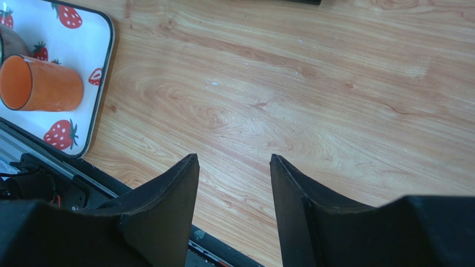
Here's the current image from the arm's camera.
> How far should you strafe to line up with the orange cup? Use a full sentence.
The horizontal offset in the image from the tool tip to the orange cup is 29.8 cm left.
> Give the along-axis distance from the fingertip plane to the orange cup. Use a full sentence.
To be level with the orange cup, the gripper must still advance 20.5 cm.
